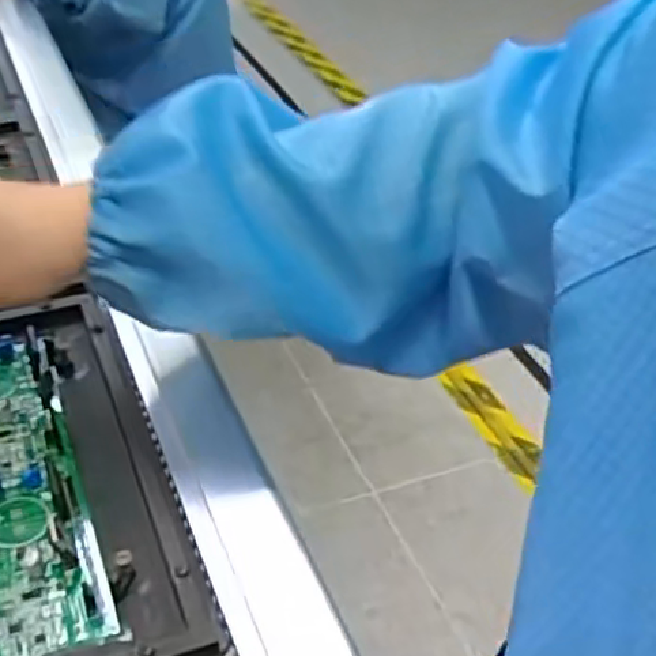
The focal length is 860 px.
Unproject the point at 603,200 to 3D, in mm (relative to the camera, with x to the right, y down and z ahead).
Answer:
(89, -41, 297)

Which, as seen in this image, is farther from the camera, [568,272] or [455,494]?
[455,494]

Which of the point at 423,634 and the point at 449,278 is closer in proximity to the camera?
the point at 449,278

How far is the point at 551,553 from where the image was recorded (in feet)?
0.989

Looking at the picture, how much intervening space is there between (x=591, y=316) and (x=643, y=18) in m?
0.169

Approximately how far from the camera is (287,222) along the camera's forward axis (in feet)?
1.369

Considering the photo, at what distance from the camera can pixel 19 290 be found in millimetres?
424

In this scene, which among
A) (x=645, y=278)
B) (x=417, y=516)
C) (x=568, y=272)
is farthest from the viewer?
(x=417, y=516)

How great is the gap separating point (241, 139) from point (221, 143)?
0.012 meters

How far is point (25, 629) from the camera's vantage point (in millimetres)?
359

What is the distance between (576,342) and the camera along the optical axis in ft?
0.965

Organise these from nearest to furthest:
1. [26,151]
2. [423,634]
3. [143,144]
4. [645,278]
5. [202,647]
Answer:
[645,278] < [202,647] < [143,144] < [26,151] < [423,634]

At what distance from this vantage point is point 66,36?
118.9cm

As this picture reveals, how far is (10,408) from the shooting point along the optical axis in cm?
46.5

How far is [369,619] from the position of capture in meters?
1.232

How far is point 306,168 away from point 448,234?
0.080 metres

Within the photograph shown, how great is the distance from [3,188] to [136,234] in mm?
71

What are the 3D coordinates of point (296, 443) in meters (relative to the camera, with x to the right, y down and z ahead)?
(-0.053, 0.191, 1.419)

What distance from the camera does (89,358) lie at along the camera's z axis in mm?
504

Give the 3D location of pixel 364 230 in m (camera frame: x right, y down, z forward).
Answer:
(0.017, -0.047, 0.431)

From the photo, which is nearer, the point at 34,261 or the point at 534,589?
the point at 534,589

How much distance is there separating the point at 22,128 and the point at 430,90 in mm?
406

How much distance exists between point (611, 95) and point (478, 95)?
0.283 ft
